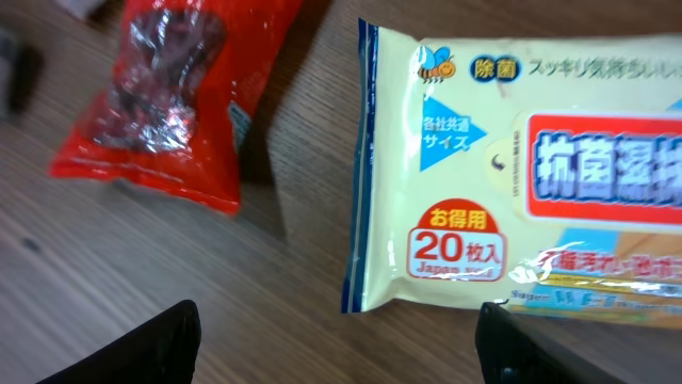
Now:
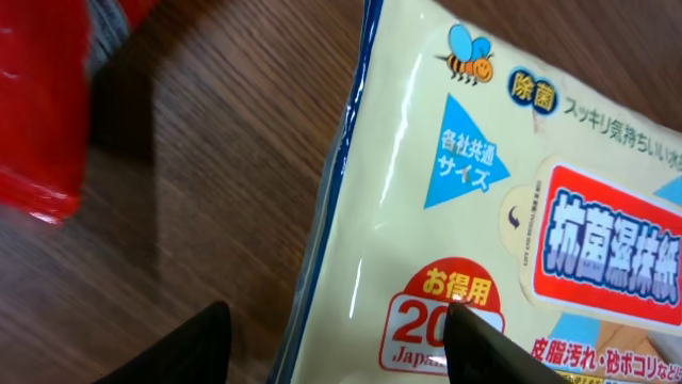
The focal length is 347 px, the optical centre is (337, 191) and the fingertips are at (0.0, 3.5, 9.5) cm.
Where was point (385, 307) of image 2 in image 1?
[405, 238]
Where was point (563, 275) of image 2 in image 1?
[560, 198]
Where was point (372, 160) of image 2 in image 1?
[383, 150]
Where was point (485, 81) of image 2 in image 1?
[449, 76]
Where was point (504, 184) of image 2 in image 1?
[483, 141]
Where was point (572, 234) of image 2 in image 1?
[563, 164]
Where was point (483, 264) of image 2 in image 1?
[475, 200]
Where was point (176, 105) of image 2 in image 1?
[280, 149]
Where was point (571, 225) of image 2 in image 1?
[560, 158]
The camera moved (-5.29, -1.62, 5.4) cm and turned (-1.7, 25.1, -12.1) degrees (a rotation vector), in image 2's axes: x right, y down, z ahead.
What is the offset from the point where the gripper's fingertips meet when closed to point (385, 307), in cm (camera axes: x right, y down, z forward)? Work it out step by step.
Match in image 1: (405, 238)
Lens distortion: small
Corrected for the turn = (405, 238) rotated by (1.7, -25.1, 12.1) degrees = (241, 225)
Shift in x = 241 - 385 = -144 px
Pixels from centre = 241 - 337 = -96 px
Depth = (focal length × move right - pixels from centre × move ahead) / shift = (347 × (-5.29) - (-96) × 5.4) / (-144) = (-1835.63 - (-518.4)) / (-144) = -1317.23 / (-144) = 9.1 cm
Right of the camera = (x - centre x) × depth / focal length = (385 - 337) × 9.1 / 347 = 1.3 cm
Down from the camera = (y - centre y) × depth / focal length = (307 - 191) × 9.1 / 347 = 3.0 cm
From the fingertips = (right, down, depth) - fingertips = (1.3, 3.0, 9.1) - (0.0, 3.5, 9.5) = (1.3, -0.5, -0.4) cm
If I closed now, would that point be between the fingertips? yes
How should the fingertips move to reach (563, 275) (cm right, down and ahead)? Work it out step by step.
Match in image 1: (560, 198)
Lens distortion: small
Corrected for the turn = (560, 198) rotated by (1.7, -25.1, 12.1) degrees = (380, 212)
Shift in x = 380 - 563 = -183 px
Pixels from centre = 380 - 337 = 43 px
Depth = (focal length × move right - pixels from centre × move ahead) / shift = (347 × (-5.29) - 43 × 5.4) / (-183) = (-1835.63 - 232.2) / (-183) = -2067.83 / (-183) = 11.3 cm
Right of the camera = (x - centre x) × depth / focal length = (563 - 337) × 11.3 / 347 = 7.4 cm
Down from the camera = (y - centre y) × depth / focal length = (275 - 191) × 11.3 / 347 = 2.7 cm
From the fingertips = (right, down, depth) - fingertips = (7.4, 2.7, 11.3) - (0.0, 3.5, 9.5) = (7.4, -0.8, 1.8) cm
If I closed now, would that point be between the fingertips? no
